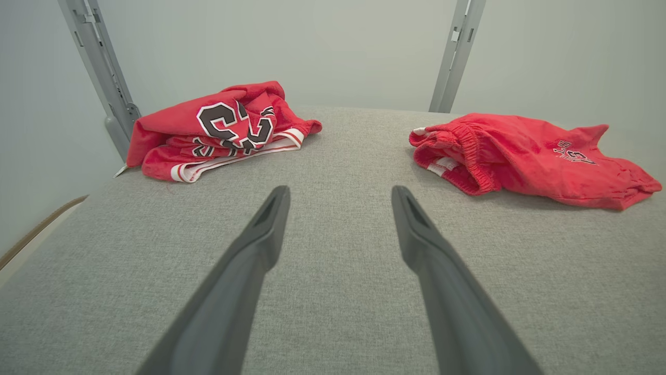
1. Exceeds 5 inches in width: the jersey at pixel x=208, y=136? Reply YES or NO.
NO
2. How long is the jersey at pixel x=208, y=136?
Approximately 8.8 inches.
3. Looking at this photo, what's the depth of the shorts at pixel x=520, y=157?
The camera is 10.5 inches from the shorts at pixel x=520, y=157.
